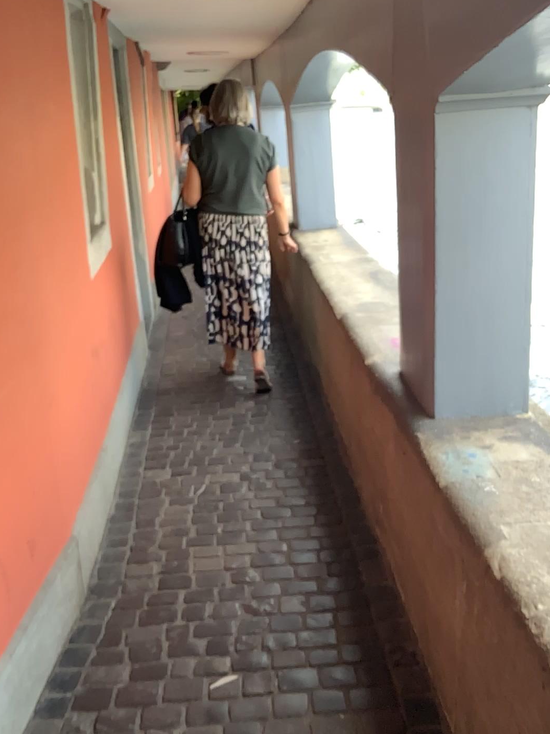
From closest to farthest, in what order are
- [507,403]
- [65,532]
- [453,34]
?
[453,34]
[507,403]
[65,532]

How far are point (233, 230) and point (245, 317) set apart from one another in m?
0.47

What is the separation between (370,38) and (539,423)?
134cm

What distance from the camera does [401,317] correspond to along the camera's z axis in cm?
234

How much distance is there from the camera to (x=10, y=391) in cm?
214

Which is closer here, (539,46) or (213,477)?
(539,46)

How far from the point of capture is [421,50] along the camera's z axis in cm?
207

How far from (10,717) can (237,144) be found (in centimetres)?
318

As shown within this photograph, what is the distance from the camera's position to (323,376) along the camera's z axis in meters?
4.24

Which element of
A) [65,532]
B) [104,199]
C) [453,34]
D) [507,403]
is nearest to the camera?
[453,34]

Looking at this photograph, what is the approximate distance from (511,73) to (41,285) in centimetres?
141

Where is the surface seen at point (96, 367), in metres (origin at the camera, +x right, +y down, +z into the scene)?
(-0.70, 0.01, 3.35)

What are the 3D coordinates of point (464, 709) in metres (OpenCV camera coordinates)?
(0.42, 0.76, 1.84)

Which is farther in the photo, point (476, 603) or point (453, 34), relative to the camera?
point (453, 34)

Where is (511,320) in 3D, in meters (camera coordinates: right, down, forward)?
(0.65, -0.13, 2.30)

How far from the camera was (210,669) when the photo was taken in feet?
7.49

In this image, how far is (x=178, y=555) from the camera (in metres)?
2.87

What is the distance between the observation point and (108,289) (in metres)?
3.82

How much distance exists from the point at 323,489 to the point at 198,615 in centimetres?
96

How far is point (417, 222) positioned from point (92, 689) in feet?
4.93

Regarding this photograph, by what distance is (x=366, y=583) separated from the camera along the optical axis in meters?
2.65

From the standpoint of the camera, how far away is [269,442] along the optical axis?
152 inches
